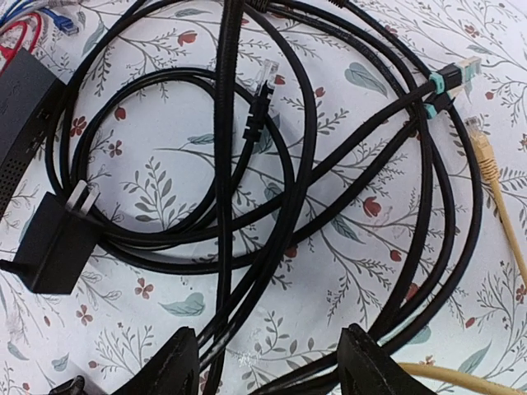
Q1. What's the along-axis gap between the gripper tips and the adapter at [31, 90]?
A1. Looks like 11.7 centimetres.

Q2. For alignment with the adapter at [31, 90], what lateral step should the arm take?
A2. Roughly 18.5 centimetres left for the adapter at [31, 90].

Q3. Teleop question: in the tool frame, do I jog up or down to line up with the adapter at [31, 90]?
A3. You'd move up.

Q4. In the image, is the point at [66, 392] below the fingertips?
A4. Yes.

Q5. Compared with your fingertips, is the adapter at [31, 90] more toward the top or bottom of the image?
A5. The adapter at [31, 90] is closer to the top edge than the fingertips.

